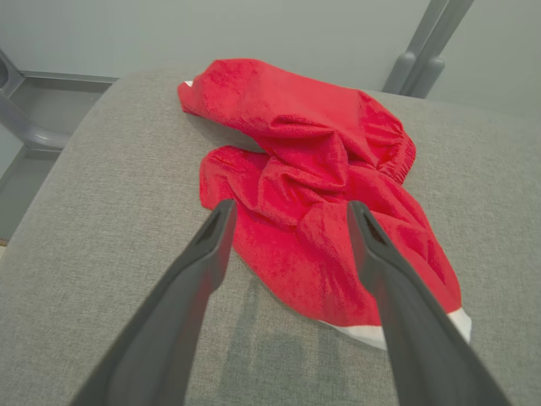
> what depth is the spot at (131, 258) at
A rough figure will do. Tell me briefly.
Relative to the camera, the spot at (131, 258) sits at a depth of 23cm.
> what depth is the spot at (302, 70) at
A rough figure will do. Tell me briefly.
Relative to the camera, the spot at (302, 70) sits at a depth of 64cm.
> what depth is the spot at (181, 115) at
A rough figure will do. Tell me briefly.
Relative to the camera, the spot at (181, 115) sits at a depth of 30cm.
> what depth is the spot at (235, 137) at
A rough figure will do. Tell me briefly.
Relative to the camera, the spot at (235, 137) sits at a depth of 29cm.
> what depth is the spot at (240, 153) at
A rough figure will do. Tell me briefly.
Relative to the camera, the spot at (240, 153) sits at a depth of 25cm.
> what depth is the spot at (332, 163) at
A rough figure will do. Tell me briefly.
Relative to the camera, the spot at (332, 163) sits at a depth of 20cm.
